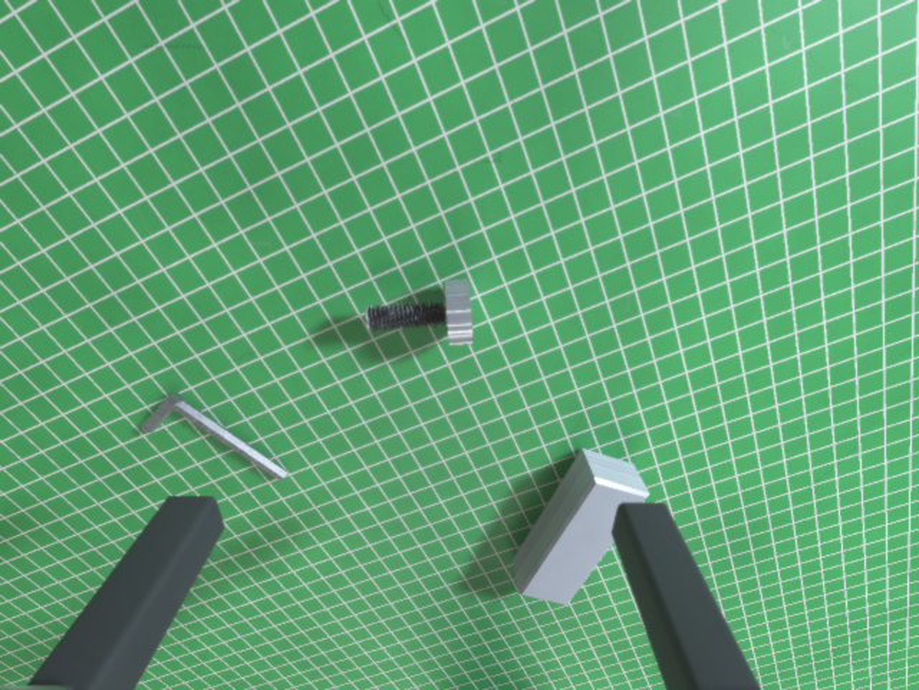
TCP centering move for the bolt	1 mm to the right, 34 mm up
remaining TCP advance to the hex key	66 mm
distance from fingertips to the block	106 mm
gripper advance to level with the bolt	60 mm
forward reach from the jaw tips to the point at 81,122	73 mm
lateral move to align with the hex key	95 mm to the left
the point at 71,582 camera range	241 mm
